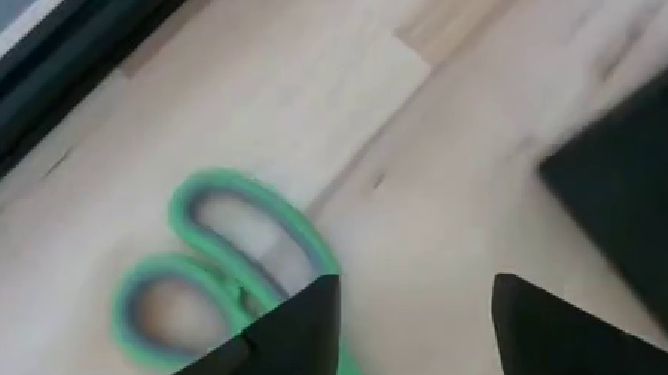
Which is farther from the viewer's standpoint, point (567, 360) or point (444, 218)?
point (444, 218)

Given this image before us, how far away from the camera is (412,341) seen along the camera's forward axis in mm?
167

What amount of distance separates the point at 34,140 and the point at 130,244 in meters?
0.05

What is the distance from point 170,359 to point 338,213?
78 millimetres

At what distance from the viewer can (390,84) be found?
187 millimetres

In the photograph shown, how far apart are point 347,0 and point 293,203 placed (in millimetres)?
84

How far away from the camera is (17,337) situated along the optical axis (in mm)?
176

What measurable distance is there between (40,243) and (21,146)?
0.121ft

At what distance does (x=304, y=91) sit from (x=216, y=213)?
56mm

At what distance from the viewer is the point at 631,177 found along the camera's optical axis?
170 mm

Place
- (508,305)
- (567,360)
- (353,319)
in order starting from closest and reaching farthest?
(567,360), (508,305), (353,319)

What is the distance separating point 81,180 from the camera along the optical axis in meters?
0.19

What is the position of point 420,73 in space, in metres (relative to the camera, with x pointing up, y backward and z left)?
(0.044, -0.187, -0.034)

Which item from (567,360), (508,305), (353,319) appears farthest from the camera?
(353,319)

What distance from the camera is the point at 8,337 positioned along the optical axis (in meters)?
0.18

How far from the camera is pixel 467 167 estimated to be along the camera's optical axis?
178mm

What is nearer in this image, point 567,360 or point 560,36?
point 567,360

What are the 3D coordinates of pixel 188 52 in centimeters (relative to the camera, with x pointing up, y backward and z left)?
(5.2, -19.4, 5.5)

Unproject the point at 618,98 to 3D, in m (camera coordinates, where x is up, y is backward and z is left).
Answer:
(0.035, -0.180, -0.111)

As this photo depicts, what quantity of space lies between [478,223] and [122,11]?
15.2 cm

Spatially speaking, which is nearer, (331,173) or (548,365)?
(548,365)

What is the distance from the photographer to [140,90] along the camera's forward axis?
0.19 metres

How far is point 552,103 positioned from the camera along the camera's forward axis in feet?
0.59
